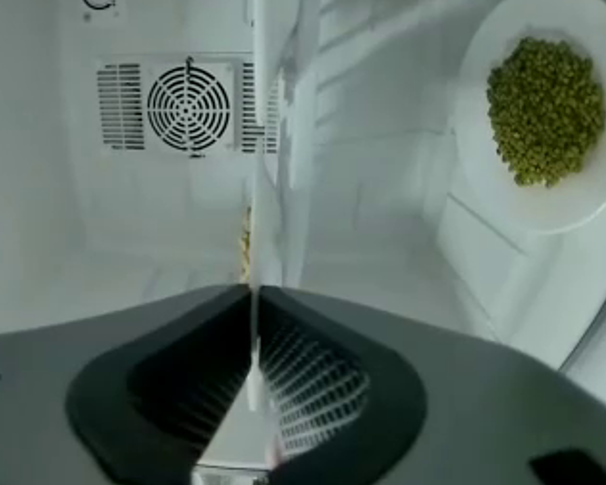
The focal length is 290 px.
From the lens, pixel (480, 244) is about 0.234 meters away.
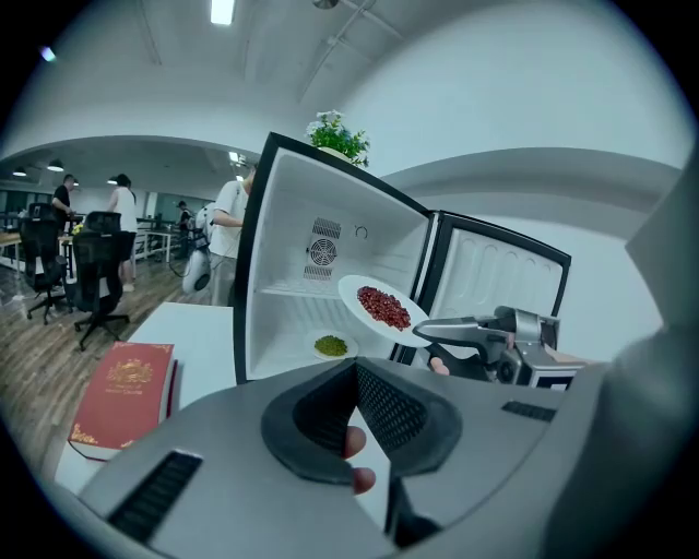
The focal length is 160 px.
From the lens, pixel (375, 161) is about 0.809 meters away.
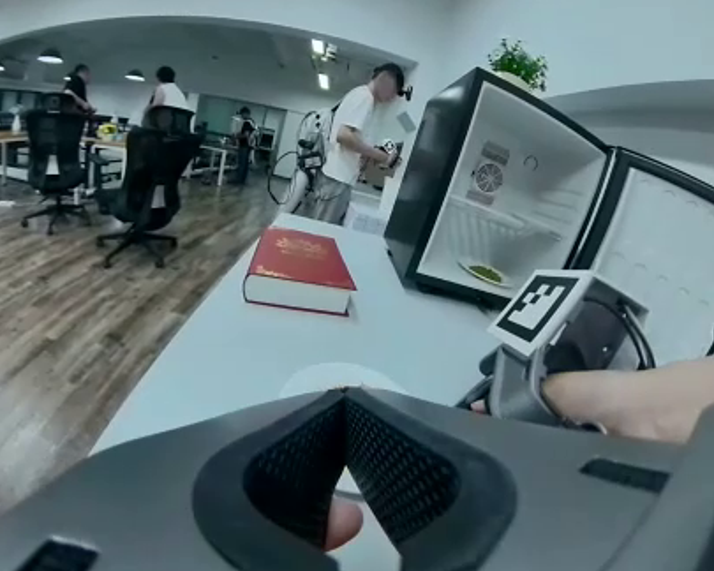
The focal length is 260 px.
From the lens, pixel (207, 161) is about 4.631 meters away.
